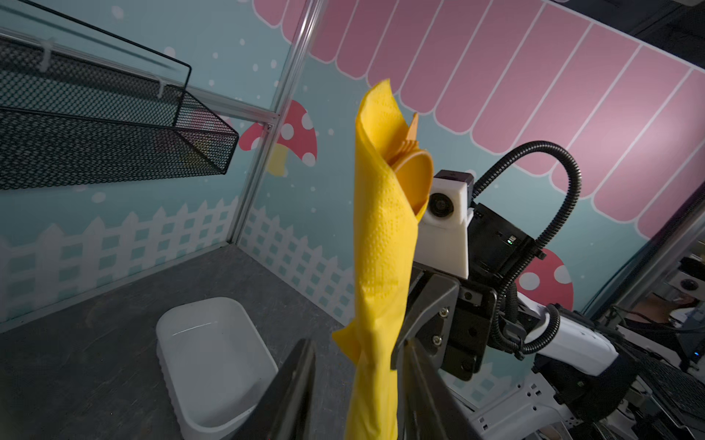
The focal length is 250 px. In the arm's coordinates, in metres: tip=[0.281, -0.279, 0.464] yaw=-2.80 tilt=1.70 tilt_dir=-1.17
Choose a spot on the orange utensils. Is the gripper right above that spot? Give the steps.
Orange utensils: pixel (414, 179)
Where the gripper would land: below the picture
Error right in the picture ≈ 0.000 m
Error up in the picture ≈ 0.035 m
Picture right, in the arm's axes = (cos(yaw), sin(yaw)) = (cos(-2.80), sin(-2.80)) = (-0.942, -0.335)
Picture up, in the arm's axes = (-sin(yaw), cos(yaw)) = (0.335, -0.942)
Move = error right × picture right + error up × picture up = 0.000 × (-0.942, -0.335) + 0.035 × (0.335, -0.942) = (0.012, -0.033) m
Target = tip + move = (0.281, -0.279) + (0.012, -0.033) = (0.293, -0.312) m
Distance to move = √(0.012² + (-0.033)²) = 0.035 m
Lined up (within 0.02 m)? 0.035 ≥ 0.02, so no
